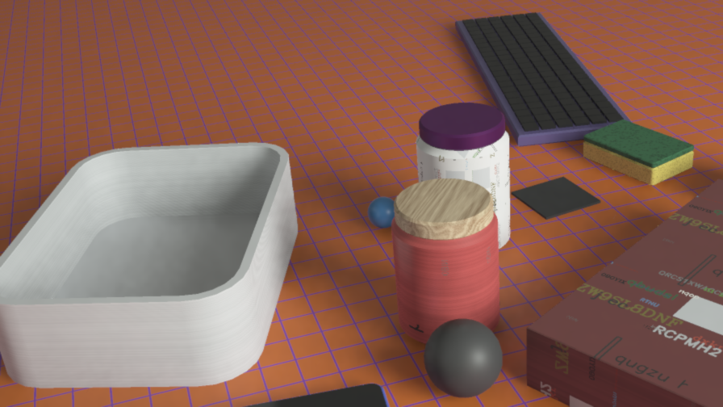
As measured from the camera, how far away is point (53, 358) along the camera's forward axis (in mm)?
725

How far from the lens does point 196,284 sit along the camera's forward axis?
849mm

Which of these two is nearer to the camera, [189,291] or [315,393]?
[315,393]

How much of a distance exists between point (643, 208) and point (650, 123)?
7.95 inches

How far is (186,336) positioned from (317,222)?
26.2 cm

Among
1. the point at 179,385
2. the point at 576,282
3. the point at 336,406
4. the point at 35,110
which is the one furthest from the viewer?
the point at 35,110

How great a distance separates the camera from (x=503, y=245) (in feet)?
2.850

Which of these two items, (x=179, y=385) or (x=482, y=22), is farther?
(x=482, y=22)

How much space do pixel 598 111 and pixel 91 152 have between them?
598 mm

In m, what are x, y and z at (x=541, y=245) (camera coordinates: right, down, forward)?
(0.163, 0.038, 0.864)

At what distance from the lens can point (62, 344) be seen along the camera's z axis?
2.354 ft

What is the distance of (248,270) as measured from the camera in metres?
0.721

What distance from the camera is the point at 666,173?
0.949 m

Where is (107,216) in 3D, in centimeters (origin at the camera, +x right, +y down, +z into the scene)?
(-25.7, 1.3, 96.0)

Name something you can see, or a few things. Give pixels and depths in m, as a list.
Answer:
- tile (555, 198): 0.935 m
- ball (382, 211): 0.898 m
- sponge (638, 152): 0.956 m

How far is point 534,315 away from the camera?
0.769 meters

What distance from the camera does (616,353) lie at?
633 millimetres

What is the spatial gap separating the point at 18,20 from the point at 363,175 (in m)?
0.951
